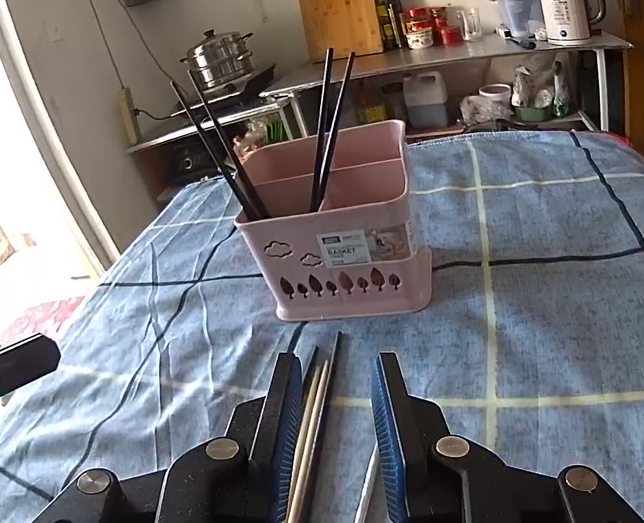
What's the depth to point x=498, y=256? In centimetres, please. approximately 38.2 centimetres
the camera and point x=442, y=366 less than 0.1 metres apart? no
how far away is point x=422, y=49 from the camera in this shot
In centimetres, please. approximately 135.5 centimetres
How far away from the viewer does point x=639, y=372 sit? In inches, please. approximately 9.1 inches
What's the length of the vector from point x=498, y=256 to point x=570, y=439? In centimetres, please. approximately 20.2 centimetres
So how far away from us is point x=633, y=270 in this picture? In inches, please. approximately 12.0 inches
